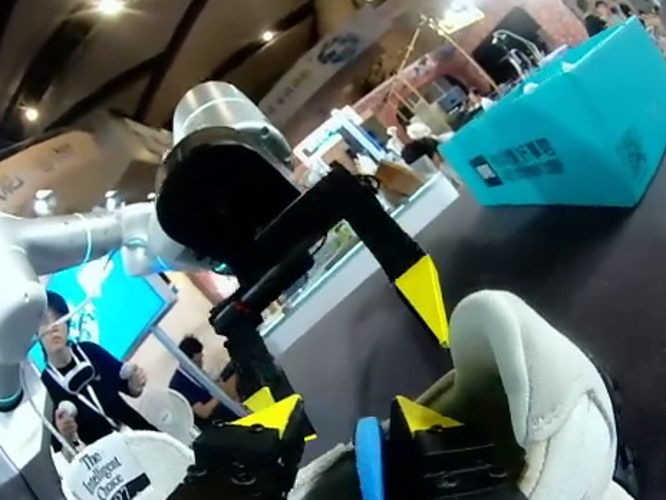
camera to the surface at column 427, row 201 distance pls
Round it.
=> 1.2 metres
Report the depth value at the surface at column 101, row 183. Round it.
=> 3.5 metres
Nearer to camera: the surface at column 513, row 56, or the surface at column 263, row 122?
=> the surface at column 263, row 122
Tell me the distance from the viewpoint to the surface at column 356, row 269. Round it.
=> 1.2 metres
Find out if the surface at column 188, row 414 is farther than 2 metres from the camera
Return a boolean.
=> false
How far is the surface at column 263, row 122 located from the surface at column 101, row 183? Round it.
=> 4.9 metres
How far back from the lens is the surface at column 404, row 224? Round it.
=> 1.2 metres
